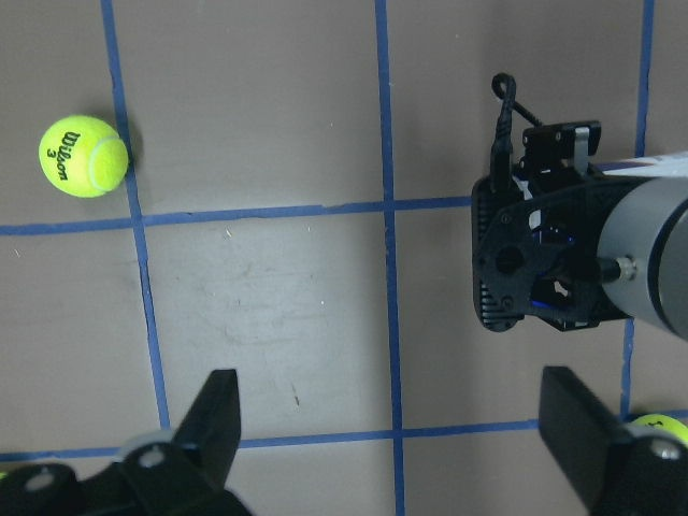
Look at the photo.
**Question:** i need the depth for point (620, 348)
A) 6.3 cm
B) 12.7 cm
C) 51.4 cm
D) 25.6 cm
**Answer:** C)

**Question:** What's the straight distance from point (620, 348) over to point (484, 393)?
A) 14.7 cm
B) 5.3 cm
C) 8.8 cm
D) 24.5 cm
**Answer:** A)

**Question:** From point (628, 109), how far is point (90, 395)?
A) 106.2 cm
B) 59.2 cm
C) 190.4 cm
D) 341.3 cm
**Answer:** B)

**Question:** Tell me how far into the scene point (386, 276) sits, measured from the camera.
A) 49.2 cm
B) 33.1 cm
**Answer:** A)

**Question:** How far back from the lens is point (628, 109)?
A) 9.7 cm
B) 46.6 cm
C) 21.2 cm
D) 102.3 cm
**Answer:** B)

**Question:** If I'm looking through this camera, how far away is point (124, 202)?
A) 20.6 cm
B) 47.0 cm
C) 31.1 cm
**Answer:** B)

